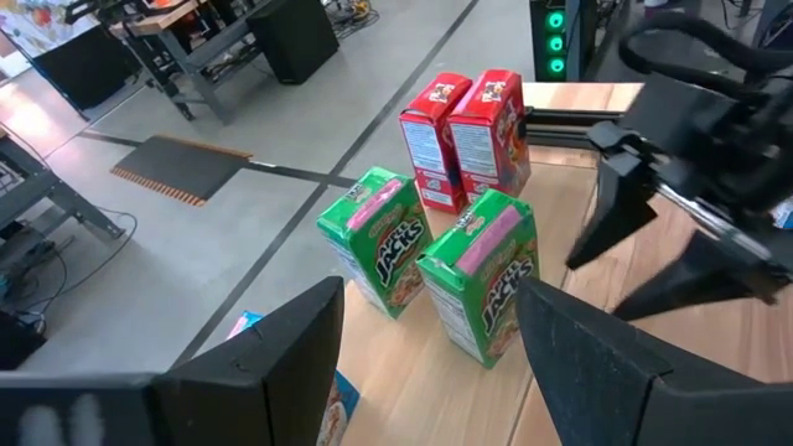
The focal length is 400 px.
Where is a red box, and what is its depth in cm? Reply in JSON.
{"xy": [423, 118], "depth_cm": 35.5}
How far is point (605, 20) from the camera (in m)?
2.220
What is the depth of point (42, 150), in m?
4.236
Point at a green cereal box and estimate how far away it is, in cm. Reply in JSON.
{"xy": [475, 264], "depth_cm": 24.6}
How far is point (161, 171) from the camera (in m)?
3.080
